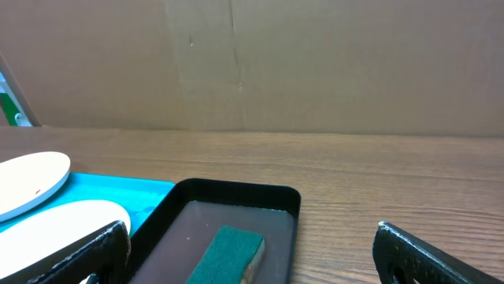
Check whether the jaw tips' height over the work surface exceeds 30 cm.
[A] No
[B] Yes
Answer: A
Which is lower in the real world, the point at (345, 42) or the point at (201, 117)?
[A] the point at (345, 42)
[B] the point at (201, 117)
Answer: B
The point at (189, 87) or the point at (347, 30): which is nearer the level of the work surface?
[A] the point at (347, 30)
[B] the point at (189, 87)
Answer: B
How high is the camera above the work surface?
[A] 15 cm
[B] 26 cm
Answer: B
